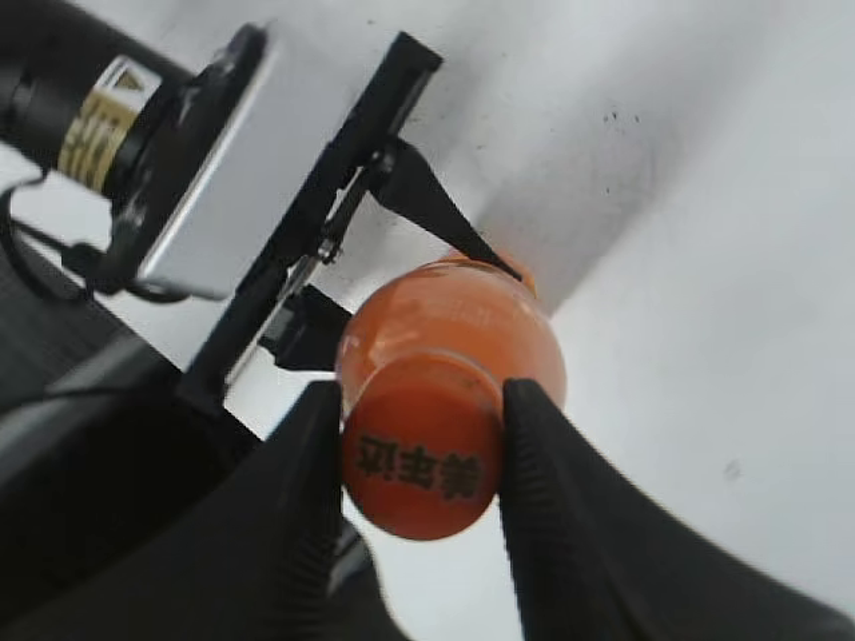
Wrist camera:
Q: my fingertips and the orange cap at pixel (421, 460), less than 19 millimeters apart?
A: yes
